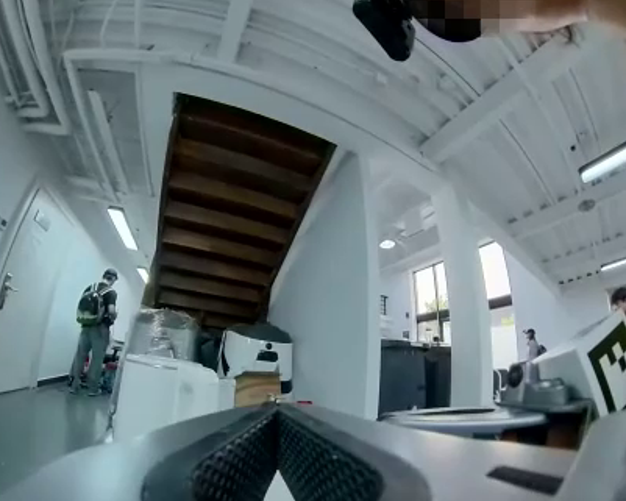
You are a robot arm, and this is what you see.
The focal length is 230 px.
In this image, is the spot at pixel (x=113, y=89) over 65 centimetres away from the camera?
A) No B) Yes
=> B
